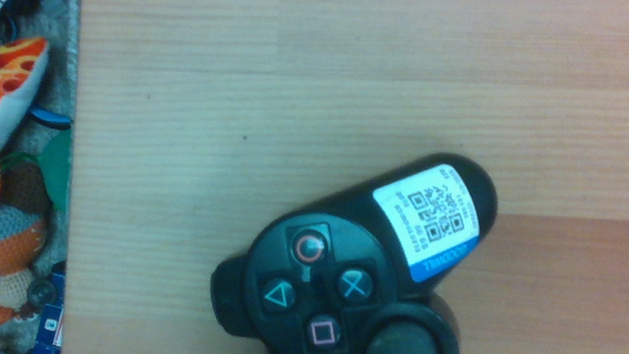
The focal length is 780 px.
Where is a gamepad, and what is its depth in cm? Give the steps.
Pixel: (336, 283)
Opposite edges: (229, 333), (457, 333)
Apparent size = 457 - 229 = 228 px
True size ≈ 6.4 cm
Distance from the camera = focal length × true size / apparent size = 780 × 6.4 / 228 = 21.9 cm
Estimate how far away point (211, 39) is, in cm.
26.4
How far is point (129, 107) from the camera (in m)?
0.265
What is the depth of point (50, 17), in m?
0.677
